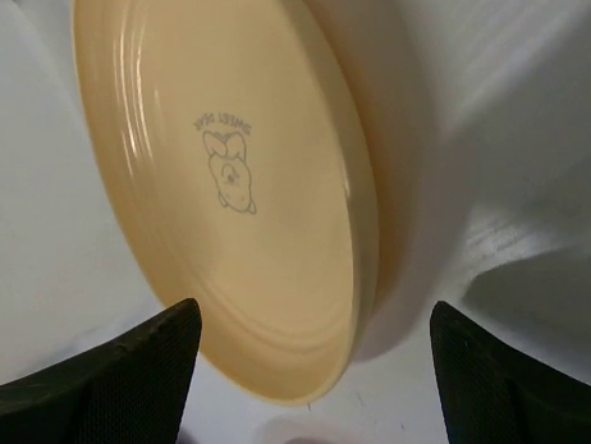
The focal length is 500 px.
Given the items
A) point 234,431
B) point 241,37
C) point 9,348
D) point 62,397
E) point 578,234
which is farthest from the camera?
point 234,431

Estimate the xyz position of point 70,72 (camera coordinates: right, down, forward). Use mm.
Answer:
(-147, -98, 346)

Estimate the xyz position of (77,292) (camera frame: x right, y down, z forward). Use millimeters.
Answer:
(-123, 40, 292)

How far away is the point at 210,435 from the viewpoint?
39.2cm

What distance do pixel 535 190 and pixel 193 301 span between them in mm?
97

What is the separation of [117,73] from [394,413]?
0.683 feet

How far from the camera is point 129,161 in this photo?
0.281 meters

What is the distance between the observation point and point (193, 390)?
384mm

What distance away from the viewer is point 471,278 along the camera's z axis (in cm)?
14.0

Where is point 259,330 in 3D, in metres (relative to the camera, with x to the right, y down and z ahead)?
(-0.018, 0.053, 0.245)

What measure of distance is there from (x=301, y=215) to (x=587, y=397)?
13.2 cm

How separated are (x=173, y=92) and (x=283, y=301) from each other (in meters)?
0.110

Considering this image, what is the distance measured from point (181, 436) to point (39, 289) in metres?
0.252

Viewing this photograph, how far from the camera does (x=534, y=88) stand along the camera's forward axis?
0.359 ft

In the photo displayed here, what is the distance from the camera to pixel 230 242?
0.248 m

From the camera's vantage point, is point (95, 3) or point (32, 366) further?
point (32, 366)

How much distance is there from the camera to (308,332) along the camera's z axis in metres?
0.215

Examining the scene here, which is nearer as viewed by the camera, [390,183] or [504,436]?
[504,436]

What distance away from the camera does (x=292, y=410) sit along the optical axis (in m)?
0.262

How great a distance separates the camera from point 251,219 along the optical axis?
226 mm

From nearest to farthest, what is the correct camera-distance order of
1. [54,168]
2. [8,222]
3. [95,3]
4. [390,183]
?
[390,183] < [95,3] < [8,222] < [54,168]

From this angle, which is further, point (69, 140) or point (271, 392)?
point (69, 140)

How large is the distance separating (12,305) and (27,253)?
1.22 inches
